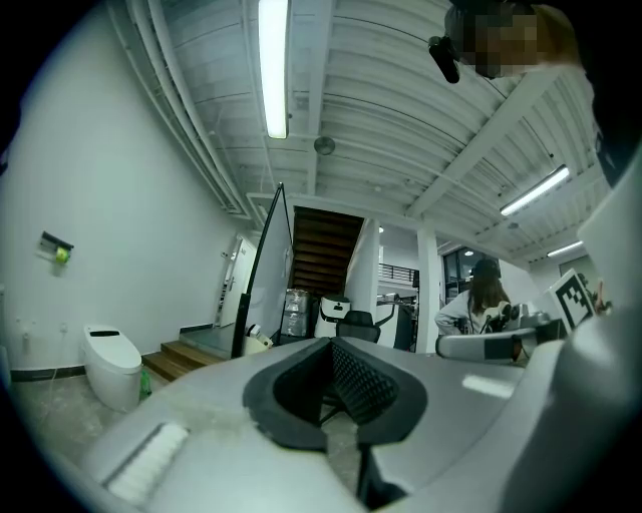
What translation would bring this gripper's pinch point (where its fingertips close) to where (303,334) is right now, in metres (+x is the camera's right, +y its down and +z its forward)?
(-0.371, 1.286, 2.383)

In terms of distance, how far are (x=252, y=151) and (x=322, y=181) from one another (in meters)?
1.072

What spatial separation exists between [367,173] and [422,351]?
8.495 ft

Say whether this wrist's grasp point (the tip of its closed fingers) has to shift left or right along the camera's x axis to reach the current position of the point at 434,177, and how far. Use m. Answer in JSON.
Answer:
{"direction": "right", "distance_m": 1.492}

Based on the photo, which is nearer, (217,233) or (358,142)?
(358,142)

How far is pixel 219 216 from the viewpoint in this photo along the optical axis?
2.428m

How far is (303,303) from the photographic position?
8.736ft

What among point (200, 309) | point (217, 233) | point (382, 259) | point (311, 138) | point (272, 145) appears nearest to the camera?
point (311, 138)

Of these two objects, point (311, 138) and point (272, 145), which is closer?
point (311, 138)

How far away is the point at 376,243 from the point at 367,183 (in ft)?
3.025

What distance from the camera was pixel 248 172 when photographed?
6.680ft

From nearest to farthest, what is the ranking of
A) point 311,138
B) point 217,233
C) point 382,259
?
point 311,138
point 217,233
point 382,259

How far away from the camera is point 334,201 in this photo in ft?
7.051

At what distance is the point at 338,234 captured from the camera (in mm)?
2996

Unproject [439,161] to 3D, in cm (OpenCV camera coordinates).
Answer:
(142.2, -119.1, 140.5)

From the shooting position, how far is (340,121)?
1.236 metres

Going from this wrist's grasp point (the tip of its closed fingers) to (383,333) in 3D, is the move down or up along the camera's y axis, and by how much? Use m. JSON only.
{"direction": "down", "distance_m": 1.137}

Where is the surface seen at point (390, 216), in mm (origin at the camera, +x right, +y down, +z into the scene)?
(1056, -660, 2248)

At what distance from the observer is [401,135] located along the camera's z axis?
4.075 ft

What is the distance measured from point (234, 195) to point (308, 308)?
7.549ft

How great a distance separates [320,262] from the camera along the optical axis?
3258 mm

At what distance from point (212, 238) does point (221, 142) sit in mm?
1632

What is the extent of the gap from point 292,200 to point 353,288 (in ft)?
6.353

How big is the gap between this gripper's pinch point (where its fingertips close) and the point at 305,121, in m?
1.908

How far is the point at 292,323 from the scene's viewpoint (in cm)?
254.0

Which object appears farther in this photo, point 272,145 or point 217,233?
point 217,233

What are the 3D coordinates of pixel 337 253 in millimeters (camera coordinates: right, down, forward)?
(280, -90, 3136)
